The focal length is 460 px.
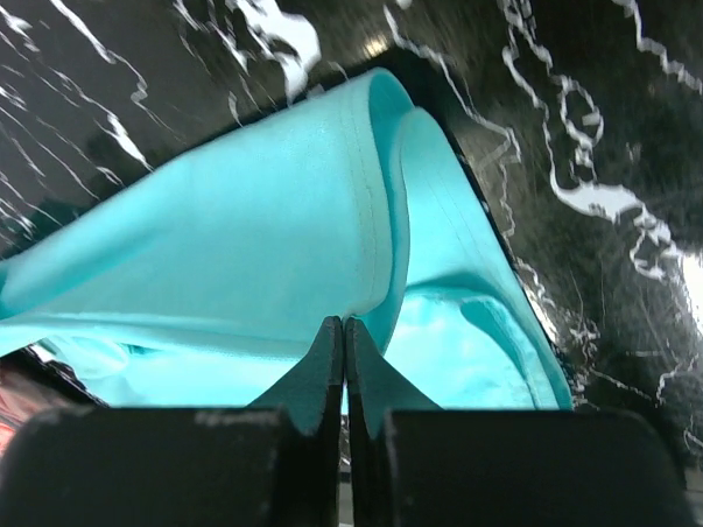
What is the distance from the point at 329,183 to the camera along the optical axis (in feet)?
0.612

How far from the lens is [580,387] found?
0.257 m

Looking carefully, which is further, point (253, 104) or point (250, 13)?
point (253, 104)

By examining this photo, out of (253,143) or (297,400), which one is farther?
(253,143)

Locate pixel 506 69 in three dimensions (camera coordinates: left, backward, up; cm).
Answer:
(-5.4, -15.8, 6.7)

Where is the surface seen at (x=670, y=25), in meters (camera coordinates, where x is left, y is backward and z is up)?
(-0.094, -0.134, 0.070)

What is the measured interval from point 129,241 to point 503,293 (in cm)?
22.9

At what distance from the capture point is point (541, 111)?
0.536 feet

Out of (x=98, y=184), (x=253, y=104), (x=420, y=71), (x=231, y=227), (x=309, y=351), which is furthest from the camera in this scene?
(x=98, y=184)

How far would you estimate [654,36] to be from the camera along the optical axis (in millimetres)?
137

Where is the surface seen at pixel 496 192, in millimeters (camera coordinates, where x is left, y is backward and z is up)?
(-61, -192, 30)

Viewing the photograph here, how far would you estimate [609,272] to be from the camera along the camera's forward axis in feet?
0.652

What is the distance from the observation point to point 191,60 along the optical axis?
0.201m

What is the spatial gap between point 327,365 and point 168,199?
195mm

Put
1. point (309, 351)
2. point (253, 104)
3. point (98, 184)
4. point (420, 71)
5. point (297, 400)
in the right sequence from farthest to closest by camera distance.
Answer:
point (98, 184) > point (253, 104) > point (420, 71) > point (309, 351) > point (297, 400)

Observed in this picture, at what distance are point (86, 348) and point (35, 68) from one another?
0.330 metres

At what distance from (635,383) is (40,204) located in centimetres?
40.7

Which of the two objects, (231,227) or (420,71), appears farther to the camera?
(231,227)

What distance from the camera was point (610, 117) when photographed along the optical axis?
156mm

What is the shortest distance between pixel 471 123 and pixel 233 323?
144mm

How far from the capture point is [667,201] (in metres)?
0.169

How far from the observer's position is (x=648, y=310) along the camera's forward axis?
20.5 cm

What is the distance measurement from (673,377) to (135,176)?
314 millimetres
